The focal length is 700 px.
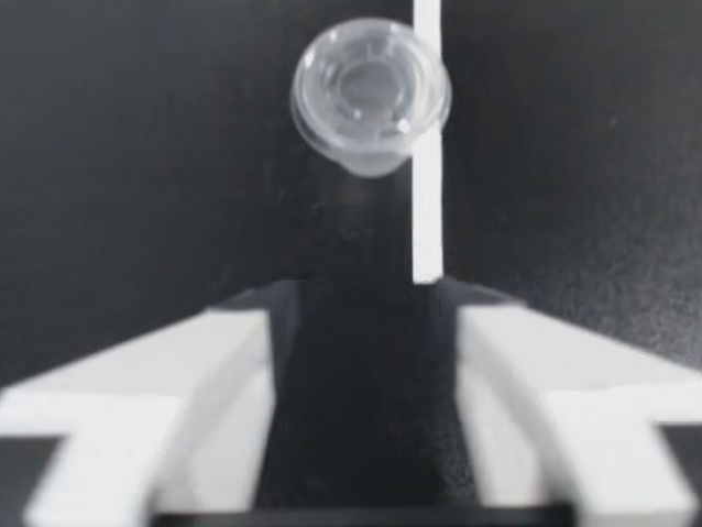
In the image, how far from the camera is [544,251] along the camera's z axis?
21.3cm

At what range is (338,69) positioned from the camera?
201 mm

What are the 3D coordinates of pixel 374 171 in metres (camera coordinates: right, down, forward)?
(0.007, -0.029, 0.218)

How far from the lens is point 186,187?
0.226 m

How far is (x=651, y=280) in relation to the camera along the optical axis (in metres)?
0.208

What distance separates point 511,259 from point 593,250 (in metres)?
0.025

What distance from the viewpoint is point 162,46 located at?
24.4 cm

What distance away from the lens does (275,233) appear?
22.0 centimetres

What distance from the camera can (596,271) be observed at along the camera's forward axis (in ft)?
0.688

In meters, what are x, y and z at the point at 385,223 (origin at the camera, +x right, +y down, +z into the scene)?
(0.011, -0.012, 0.219)

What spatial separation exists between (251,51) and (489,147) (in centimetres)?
8.8

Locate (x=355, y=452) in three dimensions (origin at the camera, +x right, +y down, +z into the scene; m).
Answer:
(0.001, 0.053, 0.198)

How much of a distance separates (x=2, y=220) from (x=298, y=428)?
11.6 cm

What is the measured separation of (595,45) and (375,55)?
8.3 cm

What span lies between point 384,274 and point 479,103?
0.066 meters

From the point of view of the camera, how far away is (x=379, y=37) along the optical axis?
0.200m

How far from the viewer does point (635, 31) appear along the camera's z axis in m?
0.234

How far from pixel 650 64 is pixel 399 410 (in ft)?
0.465
